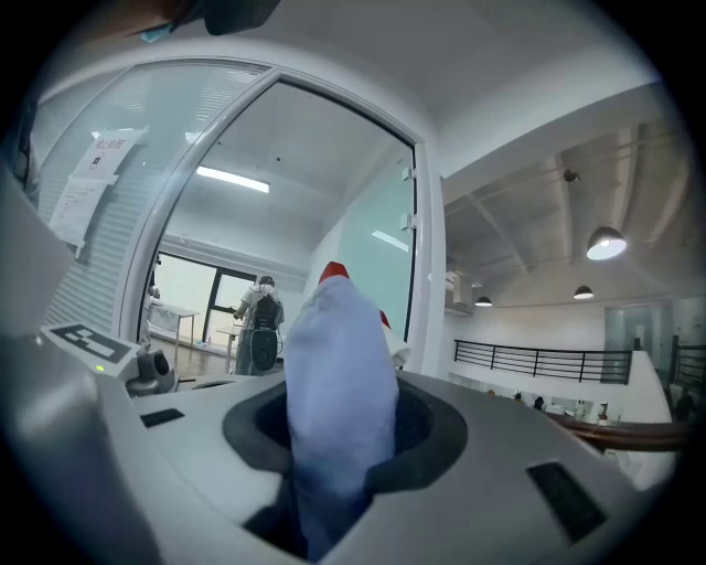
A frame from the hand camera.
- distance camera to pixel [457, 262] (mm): 3902
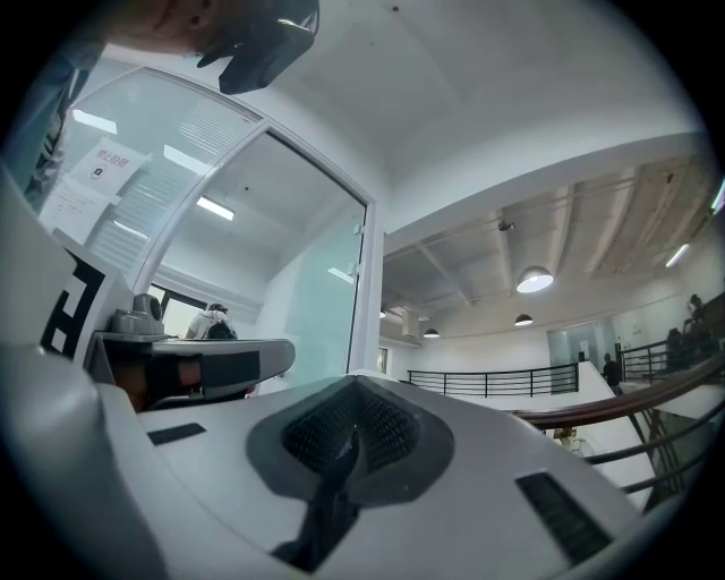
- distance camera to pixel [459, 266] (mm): 3729
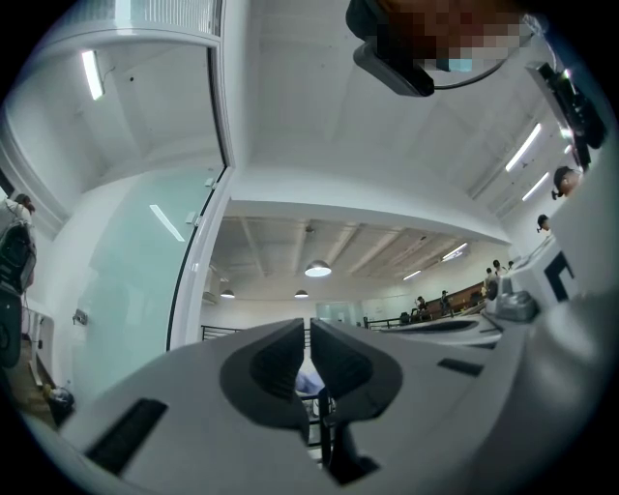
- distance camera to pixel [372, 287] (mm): 6246
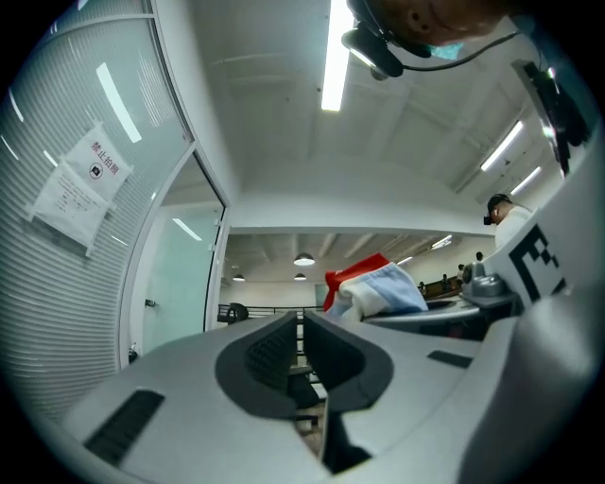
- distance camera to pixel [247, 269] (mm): 6097
